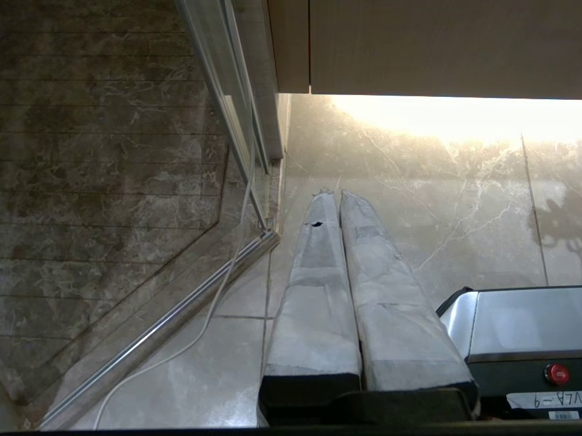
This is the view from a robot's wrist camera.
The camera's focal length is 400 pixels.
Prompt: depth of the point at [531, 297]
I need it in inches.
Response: 22.0 in

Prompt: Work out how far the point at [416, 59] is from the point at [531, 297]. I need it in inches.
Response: 16.5 in

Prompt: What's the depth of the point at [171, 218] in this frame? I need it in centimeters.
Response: 87.3 cm

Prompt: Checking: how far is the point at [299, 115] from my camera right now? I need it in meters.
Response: 0.992 m

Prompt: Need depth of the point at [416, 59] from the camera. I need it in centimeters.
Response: 66.1 cm

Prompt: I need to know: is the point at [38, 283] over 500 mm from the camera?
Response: yes

